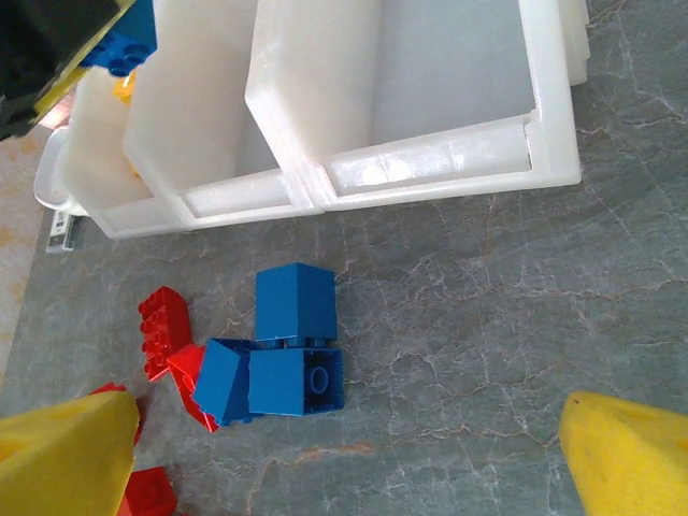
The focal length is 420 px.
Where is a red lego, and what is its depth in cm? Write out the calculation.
Pixel: (166, 327)
Edges: (144, 335), (190, 330)
Apparent size = sqrt((190 - 144)**2 + (335 - 330)**2) = 46 px
Actual size ~ 3.6 cm
Depth = focal length * actual size / apparent size = 420 * 3.6 / 46 = 32.9 cm
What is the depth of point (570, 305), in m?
0.17
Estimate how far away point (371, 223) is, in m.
0.23
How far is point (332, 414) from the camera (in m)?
0.23
